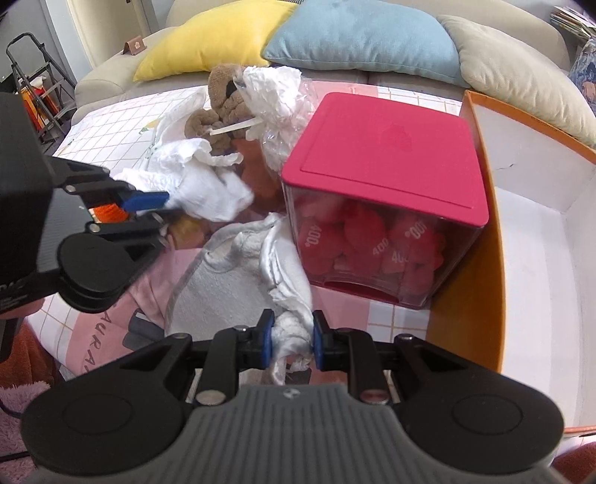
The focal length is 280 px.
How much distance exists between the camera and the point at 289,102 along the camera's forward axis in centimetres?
19.5

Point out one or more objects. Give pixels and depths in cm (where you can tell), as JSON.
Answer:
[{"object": "pink-lidded container", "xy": [383, 149], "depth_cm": 15.8}, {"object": "grey-white towel", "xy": [231, 283]}, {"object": "orange box", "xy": [521, 261], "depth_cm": 23.0}, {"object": "orange ball", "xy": [107, 212]}]

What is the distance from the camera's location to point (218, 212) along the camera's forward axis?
24.9 cm

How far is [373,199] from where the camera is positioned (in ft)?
0.46

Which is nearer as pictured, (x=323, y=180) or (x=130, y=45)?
(x=323, y=180)

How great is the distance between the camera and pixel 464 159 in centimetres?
15.0

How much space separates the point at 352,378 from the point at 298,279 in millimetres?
77

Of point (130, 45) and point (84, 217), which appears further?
point (130, 45)

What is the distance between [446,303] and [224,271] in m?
0.15

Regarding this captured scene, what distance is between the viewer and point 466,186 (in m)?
0.14

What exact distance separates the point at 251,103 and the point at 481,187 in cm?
19.0

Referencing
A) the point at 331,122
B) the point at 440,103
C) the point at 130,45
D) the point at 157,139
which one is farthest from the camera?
the point at 130,45

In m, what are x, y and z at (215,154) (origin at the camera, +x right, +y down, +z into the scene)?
(-0.097, -0.117, 0.315)

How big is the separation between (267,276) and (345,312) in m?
0.11

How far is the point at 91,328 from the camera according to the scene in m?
0.23

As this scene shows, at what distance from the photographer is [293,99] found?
0.20 meters

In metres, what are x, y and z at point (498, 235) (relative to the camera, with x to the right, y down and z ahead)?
(0.106, -0.008, 0.117)

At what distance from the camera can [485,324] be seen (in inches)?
4.31
